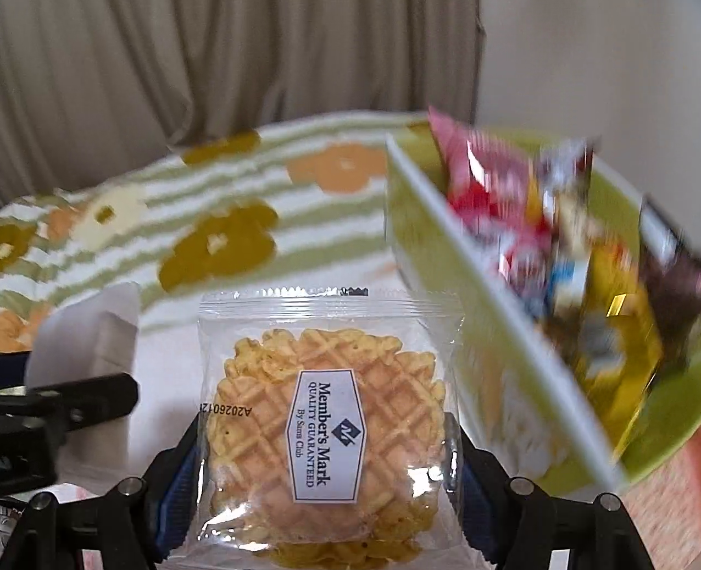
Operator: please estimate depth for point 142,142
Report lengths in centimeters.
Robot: About 107.1 cm.
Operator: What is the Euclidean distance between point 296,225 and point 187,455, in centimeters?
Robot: About 64.7 cm.
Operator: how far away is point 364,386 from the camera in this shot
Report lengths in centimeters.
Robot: About 9.4 cm.
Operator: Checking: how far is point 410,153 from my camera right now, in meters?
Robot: About 0.298 m.
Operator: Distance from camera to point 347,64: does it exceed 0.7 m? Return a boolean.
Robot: True
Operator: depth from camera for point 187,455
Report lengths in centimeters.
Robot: About 7.8 cm.
